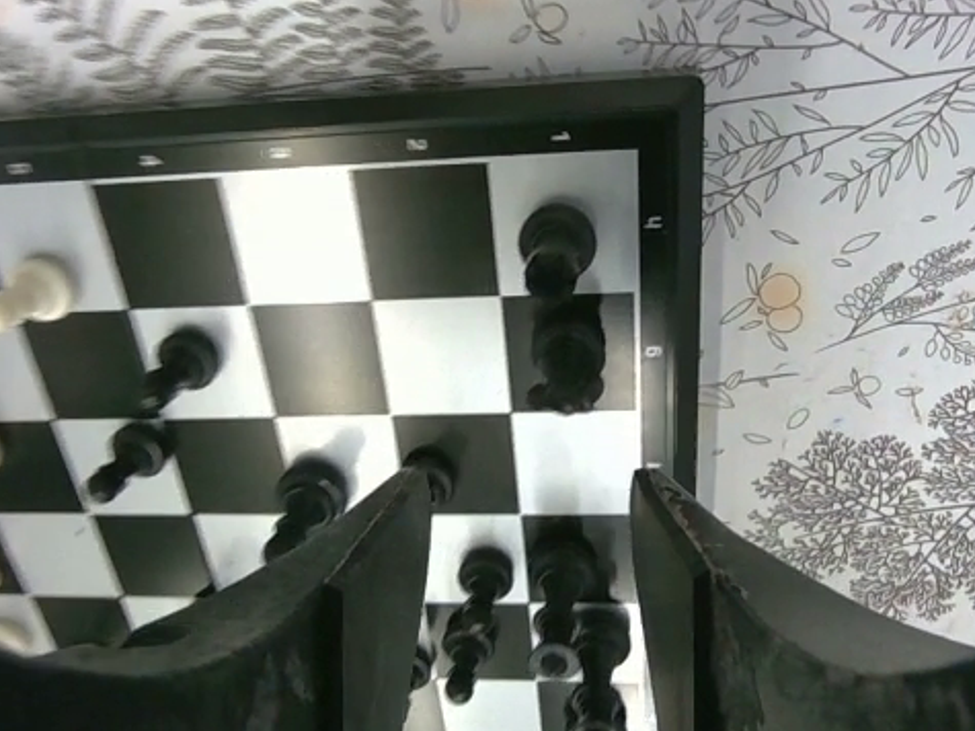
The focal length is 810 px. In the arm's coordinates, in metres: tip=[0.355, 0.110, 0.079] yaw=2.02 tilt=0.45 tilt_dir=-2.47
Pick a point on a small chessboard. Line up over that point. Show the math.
Small chessboard: at (349, 265)
Spot straight below the gripper: (546, 389)
Error right in the picture ≈ -0.047 m
Error up in the picture ≈ 0.026 m
Picture right, in the arm's axes = (cos(yaw), sin(yaw)) = (cos(2.02), sin(2.02)) = (-0.434, 0.901)
Picture up, in the arm's axes = (-sin(yaw), cos(yaw)) = (-0.901, -0.434)
Move = error right * picture right + error up * picture up = -0.047 * (-0.434, 0.901) + 0.026 * (-0.901, -0.434) = (-0.003, -0.054) m
Target = tip + move = (0.355, 0.110) + (-0.003, -0.054) = (0.352, 0.056) m
Distance to move = sqrt((-0.003)^2 + (-0.054)^2) = 0.054 m
Lined up to begin with (within 0.02 m)? 0.054 >= 0.02, so no
